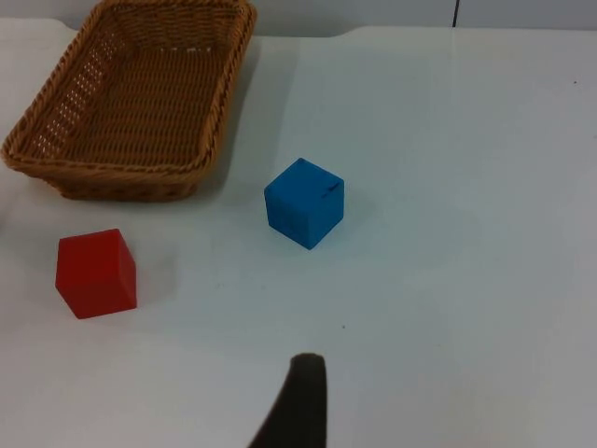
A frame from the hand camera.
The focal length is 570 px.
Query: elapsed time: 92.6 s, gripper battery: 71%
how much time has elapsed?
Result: 92.6 s have elapsed.
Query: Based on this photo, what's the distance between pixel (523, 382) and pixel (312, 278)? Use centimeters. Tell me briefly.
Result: Pixel (523, 382) and pixel (312, 278) are 17.7 cm apart.
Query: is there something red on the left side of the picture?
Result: yes, there's something red on the left side.
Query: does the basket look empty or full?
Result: it looks empty
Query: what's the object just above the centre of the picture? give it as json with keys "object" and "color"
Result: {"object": "cube", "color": "blue"}
